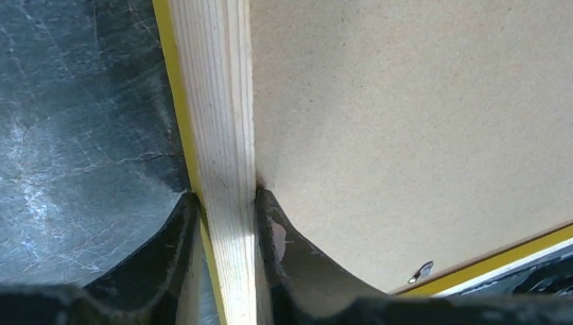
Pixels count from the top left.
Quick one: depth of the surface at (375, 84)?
around 0.138 m
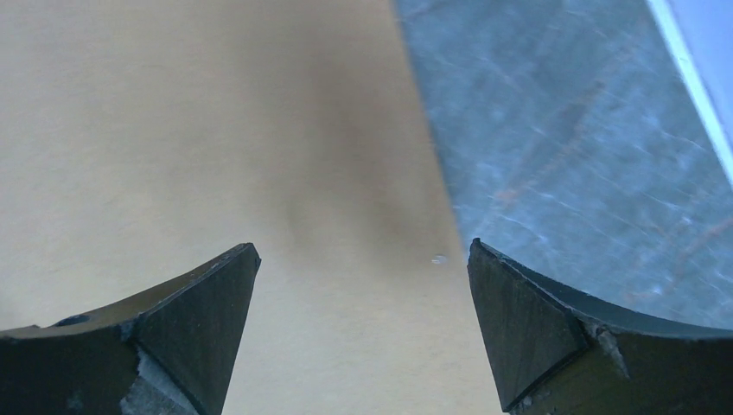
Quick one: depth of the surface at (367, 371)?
around 0.207 m
